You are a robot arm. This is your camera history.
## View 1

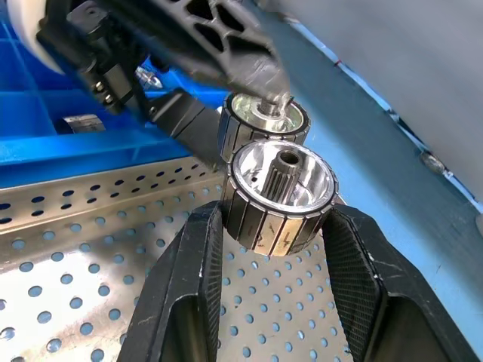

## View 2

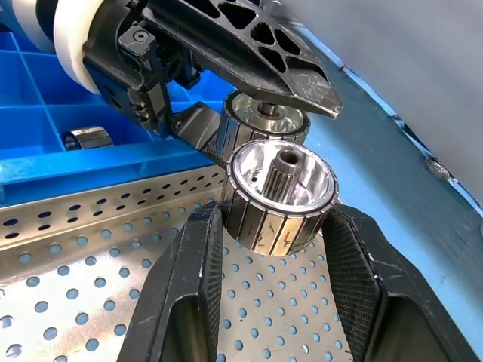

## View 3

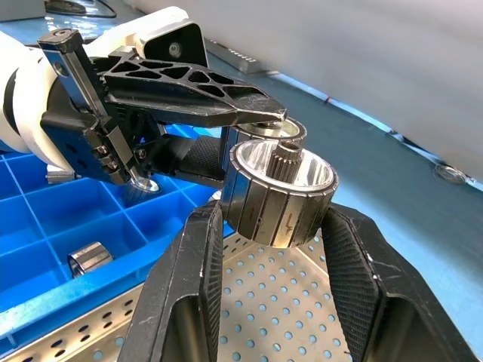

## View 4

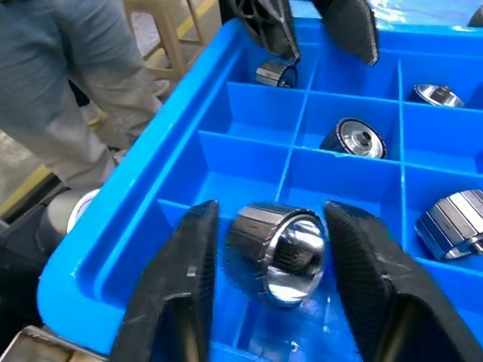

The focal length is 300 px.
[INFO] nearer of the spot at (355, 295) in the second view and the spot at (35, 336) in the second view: spot at (355, 295) in the second view
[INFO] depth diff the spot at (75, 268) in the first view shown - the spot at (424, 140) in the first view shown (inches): -14
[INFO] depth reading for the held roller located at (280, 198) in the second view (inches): 3
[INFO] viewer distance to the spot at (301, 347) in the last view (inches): 5
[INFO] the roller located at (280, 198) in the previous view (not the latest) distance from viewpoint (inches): 3
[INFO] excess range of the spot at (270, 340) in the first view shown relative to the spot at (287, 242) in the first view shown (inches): 4
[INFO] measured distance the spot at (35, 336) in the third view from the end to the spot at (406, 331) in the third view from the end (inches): 7
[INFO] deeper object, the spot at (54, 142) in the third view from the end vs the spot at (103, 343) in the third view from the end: spot at (54, 142) in the third view from the end
